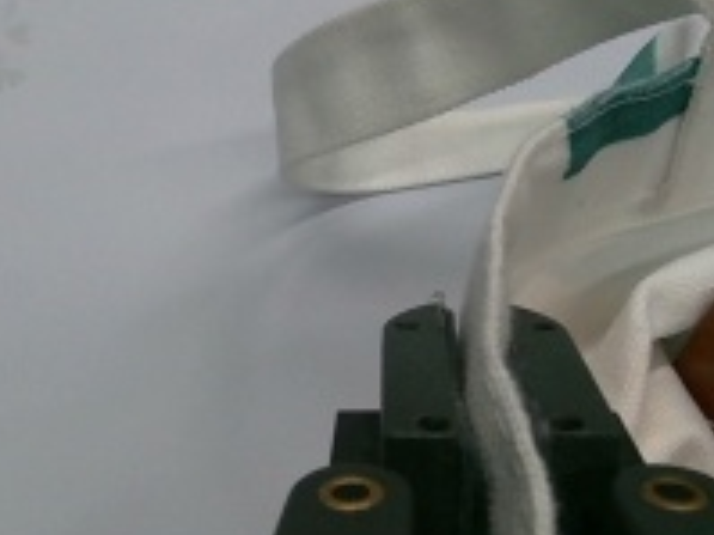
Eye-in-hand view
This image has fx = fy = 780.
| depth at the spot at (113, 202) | 199mm. |
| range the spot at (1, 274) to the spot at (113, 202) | 32mm. |
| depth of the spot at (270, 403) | 164mm. |
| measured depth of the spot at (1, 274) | 183mm. |
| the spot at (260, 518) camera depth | 147mm. |
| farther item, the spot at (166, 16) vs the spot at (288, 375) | The spot at (166, 16). |
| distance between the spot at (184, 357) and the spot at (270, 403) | 22mm. |
